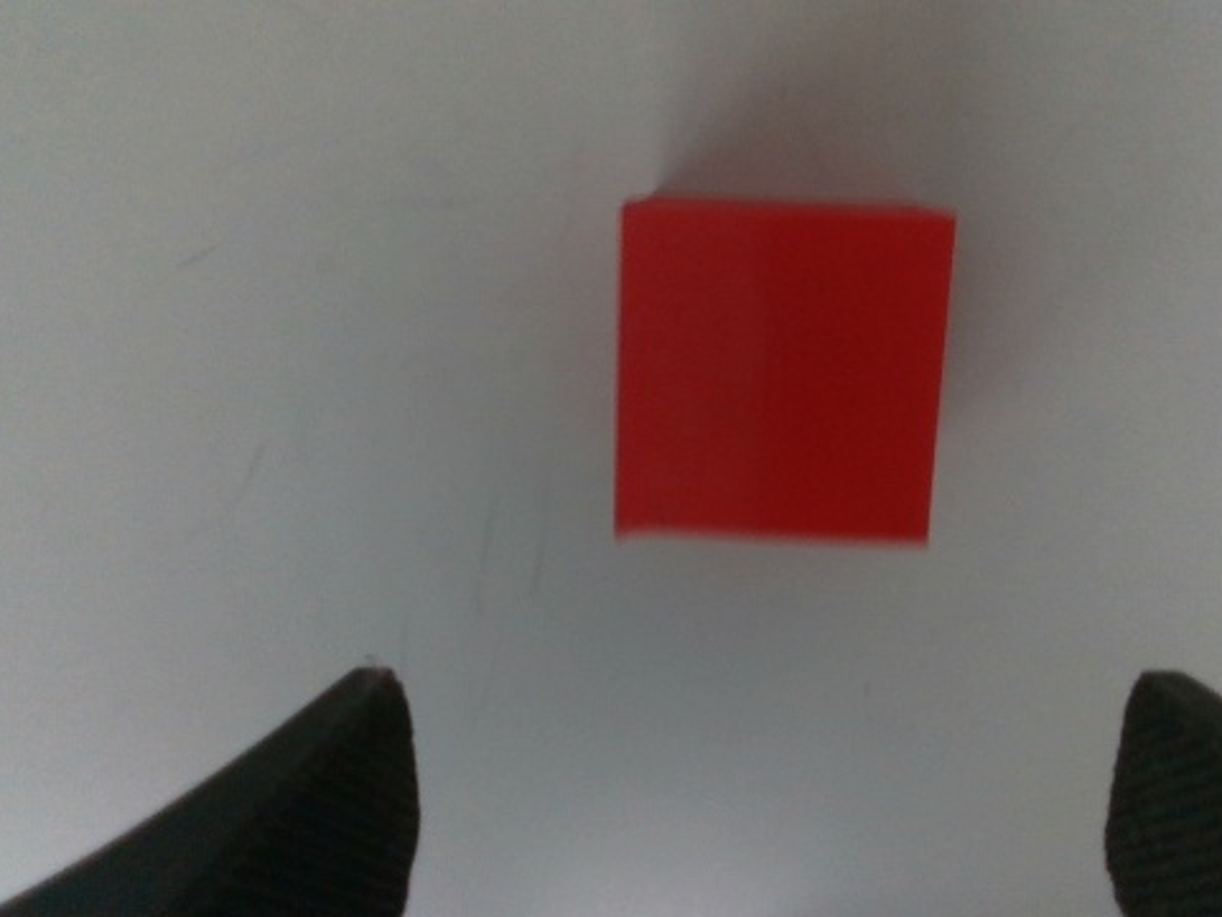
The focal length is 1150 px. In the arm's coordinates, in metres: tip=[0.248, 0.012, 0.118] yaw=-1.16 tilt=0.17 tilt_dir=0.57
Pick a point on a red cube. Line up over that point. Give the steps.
Red cube: pixel (780, 294)
Spot straight below the gripper: (742, 524)
Offset right in the picture ≈ 0.005 m
Offset up in the picture ≈ 0.047 m
Picture right, in the arm's axes = (cos(yaw), sin(yaw)) = (cos(-1.16), sin(-1.16)) = (0.399, -0.917)
Picture up, in the arm's axes = (-sin(yaw), cos(yaw)) = (0.917, 0.399)
Move = offset right × picture right + offset up × picture up = 0.005 × (0.399, -0.917) + 0.047 × (0.917, 0.399) = (0.045, 0.014) m
Goal = tip + move = (0.248, 0.012) + (0.045, 0.014) = (0.293, 0.026) m
Length of the move = √(0.045² + 0.014²) = 0.047 m
Lined up before the move (within 0.02 m)? 0.047 ≥ 0.02, so no
